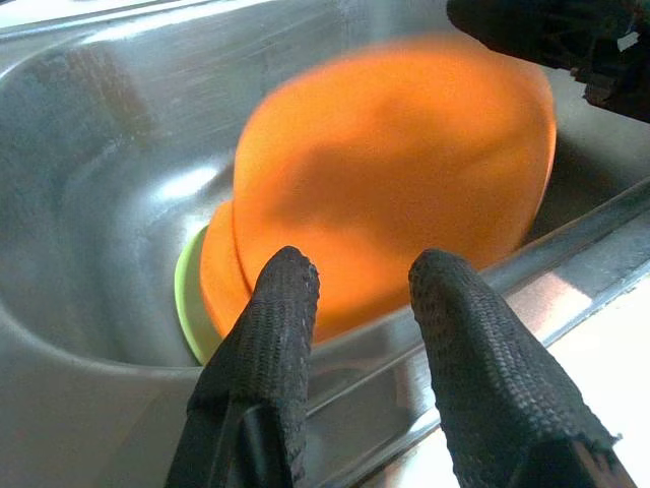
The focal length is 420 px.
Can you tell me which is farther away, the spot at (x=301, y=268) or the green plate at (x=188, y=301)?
the green plate at (x=188, y=301)
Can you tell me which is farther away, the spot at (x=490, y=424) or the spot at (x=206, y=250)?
the spot at (x=206, y=250)
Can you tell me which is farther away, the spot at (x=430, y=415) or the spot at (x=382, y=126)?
the spot at (x=382, y=126)
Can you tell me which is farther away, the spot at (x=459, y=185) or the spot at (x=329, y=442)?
the spot at (x=459, y=185)
